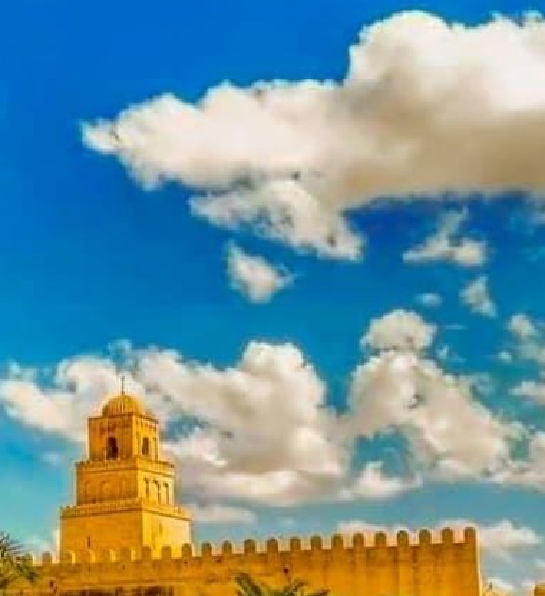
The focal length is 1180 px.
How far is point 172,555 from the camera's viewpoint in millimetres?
52758

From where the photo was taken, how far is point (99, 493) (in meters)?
69.9

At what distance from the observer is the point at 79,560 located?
54.6m

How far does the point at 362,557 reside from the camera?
161 feet

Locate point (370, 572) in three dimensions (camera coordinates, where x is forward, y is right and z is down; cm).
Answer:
(4903, 413, 1147)

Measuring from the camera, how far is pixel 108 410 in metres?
72.6

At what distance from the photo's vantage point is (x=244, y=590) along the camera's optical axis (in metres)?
29.9

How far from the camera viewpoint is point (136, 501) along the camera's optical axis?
6771 cm

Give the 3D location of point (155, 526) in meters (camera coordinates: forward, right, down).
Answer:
(67.81, -6.79, 13.25)

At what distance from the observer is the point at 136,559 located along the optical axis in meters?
53.4

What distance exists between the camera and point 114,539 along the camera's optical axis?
6759 centimetres

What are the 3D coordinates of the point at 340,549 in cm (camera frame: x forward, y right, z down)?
(4940, 288, 1059)
